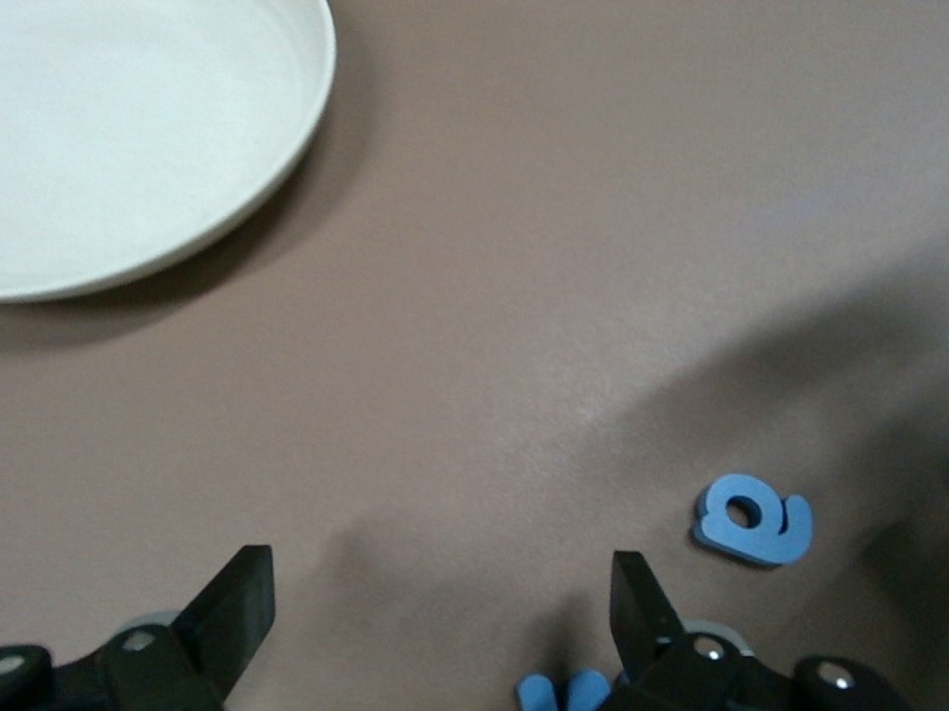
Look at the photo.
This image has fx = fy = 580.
how much up/down does the arm need to go, in the gripper's own frame, to face the cream plate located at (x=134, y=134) straight on
Give it in centimetres. Answer: 14.6 up
Does the blue letter lie closer than 20 cm to the tips of the claw? Reply YES or NO. Answer: YES
From the wrist camera, does the cream plate show up left or right of the gripper? Answer: left
How far ahead along the tool axis is the cream plate from the TCP (centimetres)? Answer: 7.3
